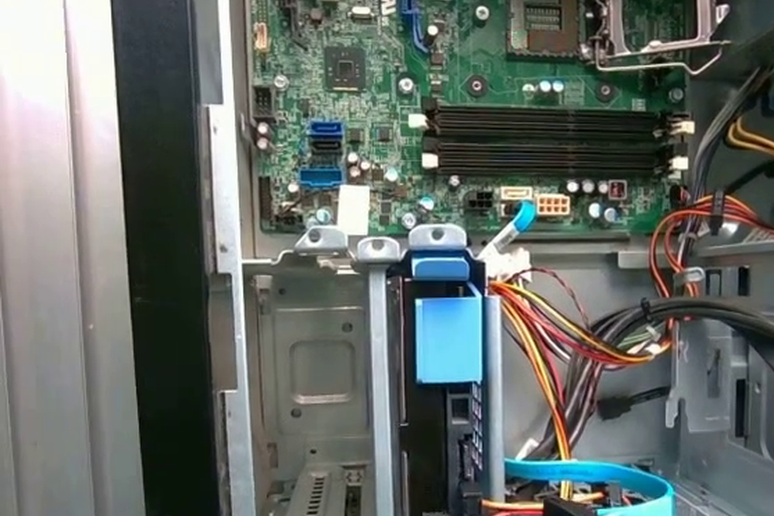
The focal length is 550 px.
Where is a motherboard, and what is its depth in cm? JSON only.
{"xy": [412, 105], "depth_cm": 29.9}
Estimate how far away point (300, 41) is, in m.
0.288
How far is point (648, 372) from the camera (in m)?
0.344
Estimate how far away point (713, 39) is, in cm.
29.5
